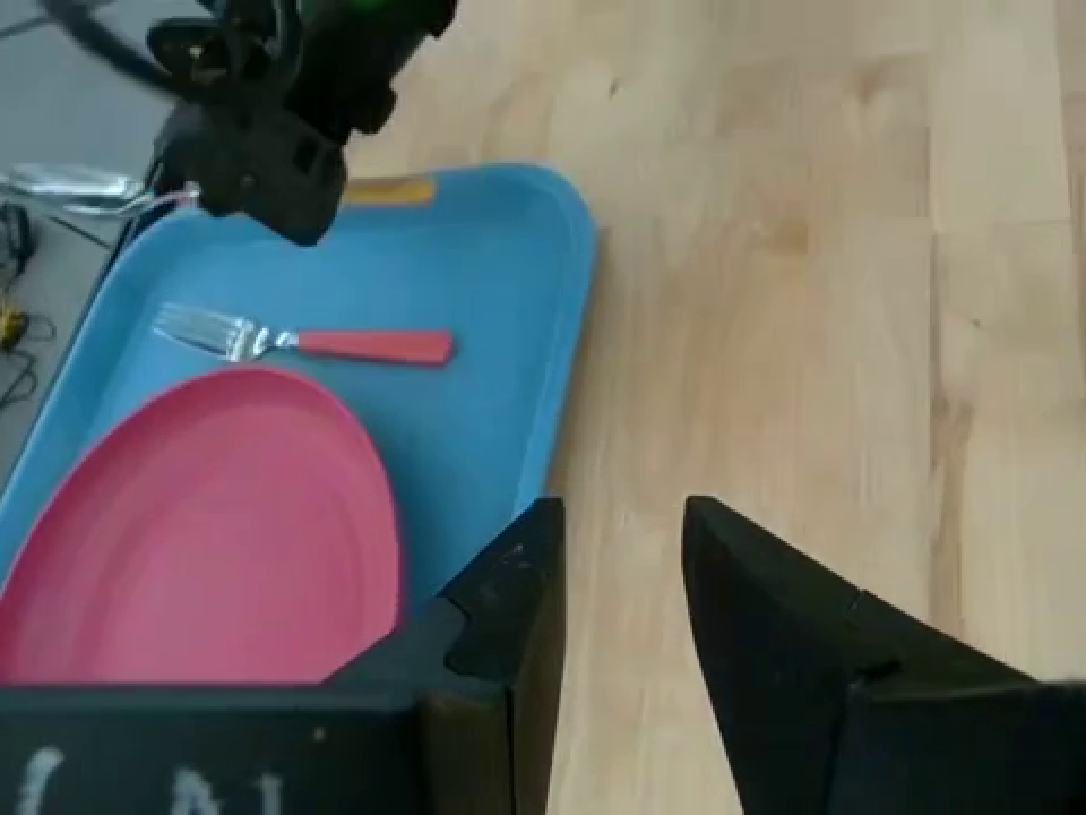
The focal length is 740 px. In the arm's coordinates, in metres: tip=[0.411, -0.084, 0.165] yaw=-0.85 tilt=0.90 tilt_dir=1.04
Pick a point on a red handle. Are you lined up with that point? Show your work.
Red handle: pixel (383, 347)
Going straight down, the gripper lands at: (769, 686)
Gap right in the picture: about -0.170 m
Gap up in the picture: about 0.170 m
Picture right, in the arm's axes = (cos(yaw), sin(yaw)) = (cos(-0.85), sin(-0.85)) = (0.660, -0.751)
Picture up, in the arm's axes = (-sin(yaw), cos(yaw)) = (0.751, 0.660)
Move = gap right * picture right + gap up * picture up = -0.170 * (0.660, -0.751) + 0.170 * (0.751, 0.660) = (0.015, 0.240) m
Goal = tip + move = (0.411, -0.084) + (0.015, 0.240) = (0.426, 0.156) m
Length of the move = sqrt(0.015^2 + 0.240^2) = 0.240 m
Lined up (within 0.02 m)? 0.240 >= 0.02, so no
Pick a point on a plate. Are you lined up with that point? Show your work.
Plate: pixel (207, 573)
Going straight down, the gripper lands at: (769, 686)
Gap right in the picture: about -0.269 m
Gap up in the picture: about 0.066 m
Picture right, in the arm's axes = (cos(yaw), sin(yaw)) = (cos(-0.85), sin(-0.85)) = (0.660, -0.751)
Picture up, in the arm's axes = (-sin(yaw), cos(yaw)) = (0.751, 0.660)
Move = gap right * picture right + gap up * picture up = -0.269 * (0.660, -0.751) + 0.066 * (0.751, 0.660) = (-0.128, 0.246) m
Goal = tip + move = (0.411, -0.084) + (-0.128, 0.246) = (0.283, 0.162) m
Length of the move = sqrt((-0.128)^2 + 0.246^2) = 0.277 m
Lined up (within 0.02 m)? 0.277 >= 0.02, so no
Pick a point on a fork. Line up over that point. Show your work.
Fork: pixel (227, 336)
Going straight down, the gripper lands at: (769, 686)
Gap right in the picture: about -0.291 m
Gap up in the picture: about 0.211 m
Picture right, in the arm's axes = (cos(yaw), sin(yaw)) = (cos(-0.85), sin(-0.85)) = (0.660, -0.751)
Picture up, in the arm's axes = (-sin(yaw), cos(yaw)) = (0.751, 0.660)
Move = gap right * picture right + gap up * picture up = -0.291 * (0.660, -0.751) + 0.211 * (0.751, 0.660) = (-0.034, 0.358) m
Goal = tip + move = (0.411, -0.084) + (-0.034, 0.358) = (0.377, 0.274) m
Length of the move = sqrt((-0.034)^2 + 0.358^2) = 0.360 m
Lined up before moving (within 0.02 m)? 0.360 >= 0.02, so no
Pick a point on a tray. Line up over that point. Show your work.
Tray: pixel (469, 263)
Going straight down, the gripper lands at: (769, 686)
Gap right in the picture: about -0.125 m
Gap up in the picture: about 0.214 m
Picture right, in the arm's axes = (cos(yaw), sin(yaw)) = (cos(-0.85), sin(-0.85)) = (0.660, -0.751)
Picture up, in the arm's axes = (-sin(yaw), cos(yaw)) = (0.751, 0.660)
Move = gap right * picture right + gap up * picture up = -0.125 * (0.660, -0.751) + 0.214 * (0.751, 0.660) = (0.078, 0.235) m
Goal = tip + move = (0.411, -0.084) + (0.078, 0.235) = (0.489, 0.151) m
Length of the move = sqrt(0.078^2 + 0.235^2) = 0.248 m
Lined up before moving (within 0.02 m)? 0.248 >= 0.02, so no
